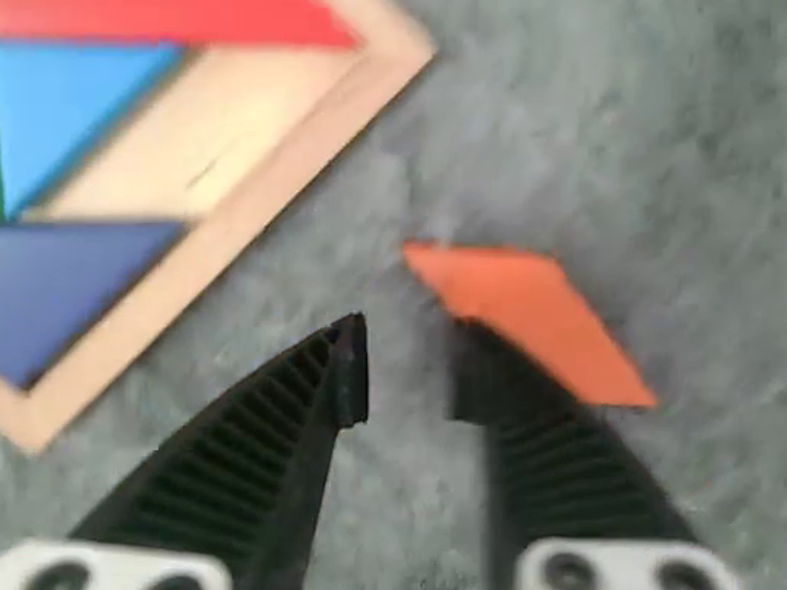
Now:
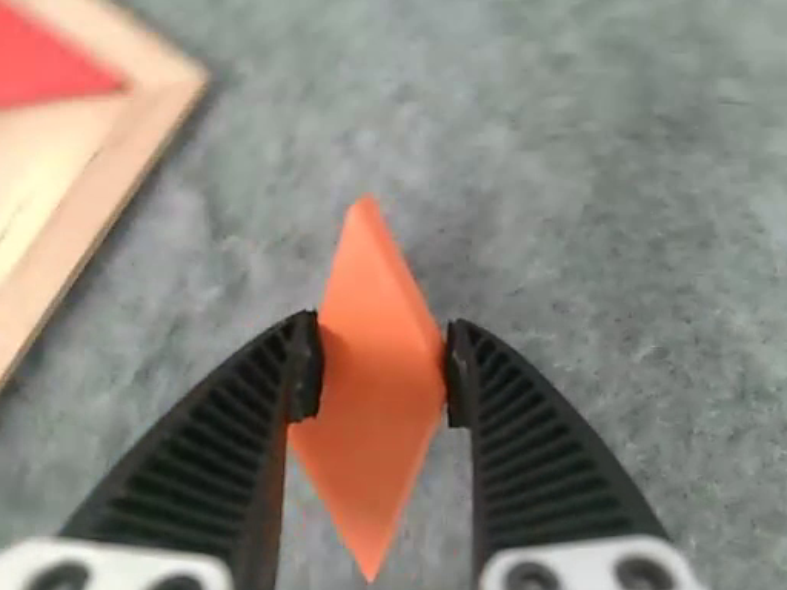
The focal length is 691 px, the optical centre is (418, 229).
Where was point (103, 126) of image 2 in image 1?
[329, 80]
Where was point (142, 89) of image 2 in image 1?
[371, 53]
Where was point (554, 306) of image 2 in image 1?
[698, 330]
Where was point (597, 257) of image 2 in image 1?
[752, 292]
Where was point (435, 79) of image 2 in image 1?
[643, 87]
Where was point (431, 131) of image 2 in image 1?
[625, 138]
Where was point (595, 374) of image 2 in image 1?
[720, 401]
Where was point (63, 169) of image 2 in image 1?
[282, 113]
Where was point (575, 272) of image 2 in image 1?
[727, 303]
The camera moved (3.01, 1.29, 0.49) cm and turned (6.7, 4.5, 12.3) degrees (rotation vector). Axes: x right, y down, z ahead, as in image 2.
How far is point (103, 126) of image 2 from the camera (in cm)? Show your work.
Same point in image 1: (329, 80)
Lens distortion: small
With the camera's turn undone = (329, 80) rotated by (-6.7, -4.5, -12.3) degrees = (254, 189)
Disparity in x = 254 - 103 = 151 px
Pixels from centre = 254 - 418 = -164 px
Depth = (focal length * move right - pixels from centre * move ahead) / disparity = (691 * 3.01 - (-164) * 0.49) / 151 = (2079.91 - (-80.36)) / 151 = 2160.27 / 151 = 14.3 cm
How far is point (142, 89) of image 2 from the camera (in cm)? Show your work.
Same point in image 1: (371, 53)
Lens distortion: small
With the camera's turn undone = (371, 53) rotated by (-6.7, -4.5, -12.3) degrees = (290, 155)
Disparity in x = 290 - 142 = 148 px
Pixels from centre = 290 - 418 = -128 px
Depth = (focal length * move right - pixels from centre * move ahead) / disparity = (691 * 3.01 - (-128) * 0.49) / 148 = (2079.91 - (-62.72)) / 148 = 2142.63 / 148 = 14.5 cm
